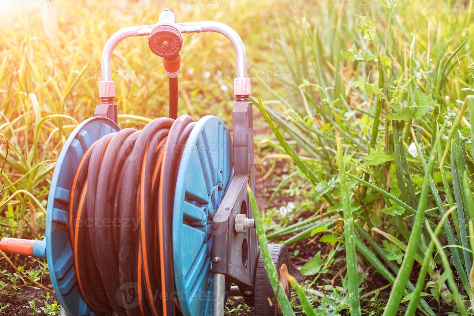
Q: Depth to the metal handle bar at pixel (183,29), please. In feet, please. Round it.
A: About 5 ft
